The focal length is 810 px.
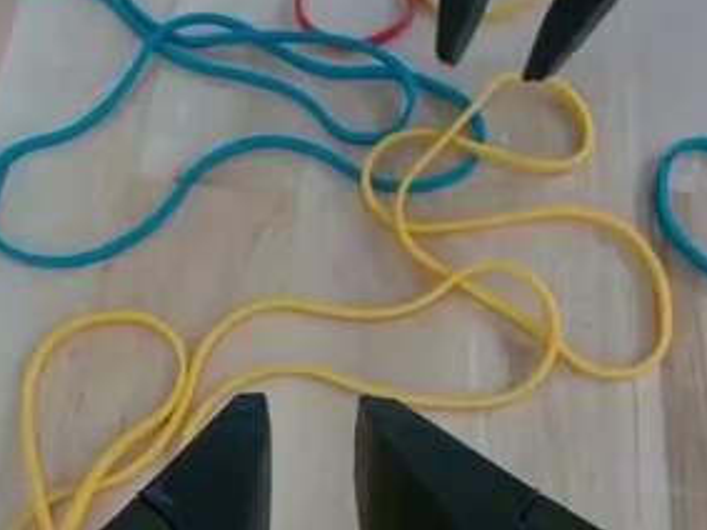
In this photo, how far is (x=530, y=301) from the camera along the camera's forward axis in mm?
201

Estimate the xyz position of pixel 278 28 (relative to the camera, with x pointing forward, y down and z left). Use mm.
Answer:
(234, -67, 22)

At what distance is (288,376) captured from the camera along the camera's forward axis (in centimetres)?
18.7

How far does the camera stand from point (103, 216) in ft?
0.664

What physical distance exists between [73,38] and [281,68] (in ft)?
0.199

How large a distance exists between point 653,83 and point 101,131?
15.0 centimetres

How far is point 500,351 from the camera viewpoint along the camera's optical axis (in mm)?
194

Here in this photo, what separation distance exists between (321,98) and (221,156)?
33 millimetres

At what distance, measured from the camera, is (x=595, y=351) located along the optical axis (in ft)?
0.643

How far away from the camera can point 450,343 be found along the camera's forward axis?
19.4cm

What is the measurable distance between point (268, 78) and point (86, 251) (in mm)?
69

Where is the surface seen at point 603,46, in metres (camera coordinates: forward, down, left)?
(0.239, -0.061, -0.068)

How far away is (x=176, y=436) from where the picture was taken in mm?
178

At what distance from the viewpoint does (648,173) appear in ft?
0.723

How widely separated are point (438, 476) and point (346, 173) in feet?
0.456

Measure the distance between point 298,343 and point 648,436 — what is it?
0.262 ft

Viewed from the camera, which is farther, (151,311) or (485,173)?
(485,173)

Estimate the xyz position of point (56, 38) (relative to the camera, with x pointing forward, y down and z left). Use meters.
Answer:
(0.228, -0.065, 0.085)

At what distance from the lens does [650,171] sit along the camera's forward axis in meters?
0.221

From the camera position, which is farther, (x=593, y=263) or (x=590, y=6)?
(x=593, y=263)
